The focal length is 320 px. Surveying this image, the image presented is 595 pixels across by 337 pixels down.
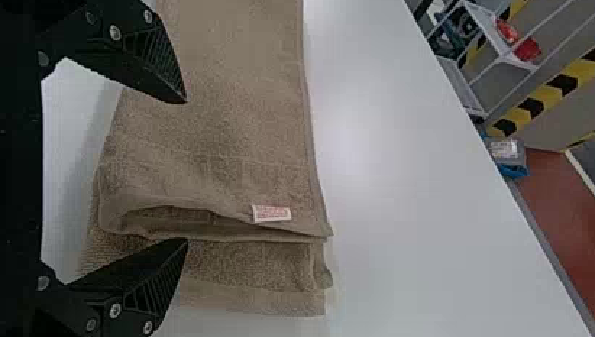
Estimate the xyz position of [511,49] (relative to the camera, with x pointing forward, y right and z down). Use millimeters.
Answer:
(1619, 1133, -628)

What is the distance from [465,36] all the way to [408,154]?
2527 mm

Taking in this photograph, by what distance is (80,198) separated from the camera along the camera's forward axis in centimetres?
21.9

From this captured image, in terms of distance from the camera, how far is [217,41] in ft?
1.132

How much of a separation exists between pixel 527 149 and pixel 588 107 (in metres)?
0.446

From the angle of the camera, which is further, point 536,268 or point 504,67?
point 504,67

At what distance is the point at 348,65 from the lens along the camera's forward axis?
429mm

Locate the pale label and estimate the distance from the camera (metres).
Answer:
(272,213), 0.250 metres

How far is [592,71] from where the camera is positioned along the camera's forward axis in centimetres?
162.9

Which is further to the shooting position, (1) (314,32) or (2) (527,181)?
(2) (527,181)

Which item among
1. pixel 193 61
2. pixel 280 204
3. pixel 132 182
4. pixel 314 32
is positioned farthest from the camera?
pixel 314 32

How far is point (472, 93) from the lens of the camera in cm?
218.3

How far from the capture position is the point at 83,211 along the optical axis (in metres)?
0.216

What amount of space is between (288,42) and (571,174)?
2.855 meters

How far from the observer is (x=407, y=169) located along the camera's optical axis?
356 millimetres

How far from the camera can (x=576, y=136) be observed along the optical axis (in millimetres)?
2202

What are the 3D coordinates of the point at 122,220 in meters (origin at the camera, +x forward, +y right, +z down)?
(0.211, -0.116, 0.035)

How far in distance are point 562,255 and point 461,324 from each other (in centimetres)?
205.2
